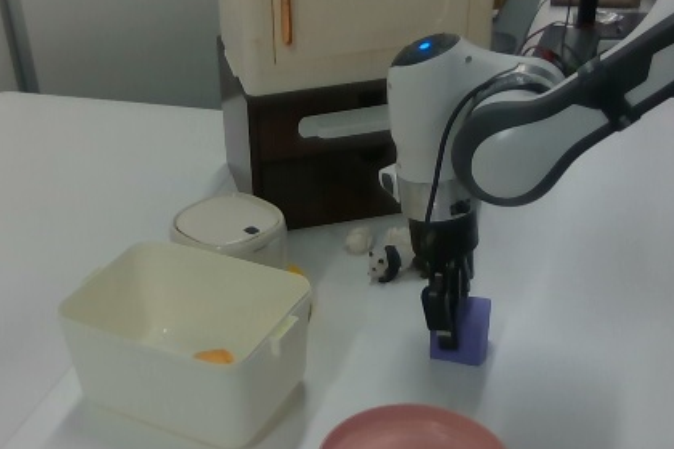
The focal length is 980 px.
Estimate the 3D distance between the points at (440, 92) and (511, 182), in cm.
12.9
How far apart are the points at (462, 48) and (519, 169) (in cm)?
15.1
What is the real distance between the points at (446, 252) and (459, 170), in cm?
15.4
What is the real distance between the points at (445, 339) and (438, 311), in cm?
6.0
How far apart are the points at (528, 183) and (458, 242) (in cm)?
17.5
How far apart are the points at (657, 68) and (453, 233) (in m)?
0.284
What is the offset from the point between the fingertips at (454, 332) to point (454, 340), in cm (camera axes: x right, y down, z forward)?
-0.8, 1.0, -3.7
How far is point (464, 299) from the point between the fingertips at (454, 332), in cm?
4.2
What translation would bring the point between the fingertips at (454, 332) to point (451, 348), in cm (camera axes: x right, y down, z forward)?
-1.1, 1.9, -3.6
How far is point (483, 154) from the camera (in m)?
0.887
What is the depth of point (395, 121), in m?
0.995
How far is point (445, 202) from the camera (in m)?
1.024
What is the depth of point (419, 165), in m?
1.009
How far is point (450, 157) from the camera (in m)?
0.999
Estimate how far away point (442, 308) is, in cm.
107.6
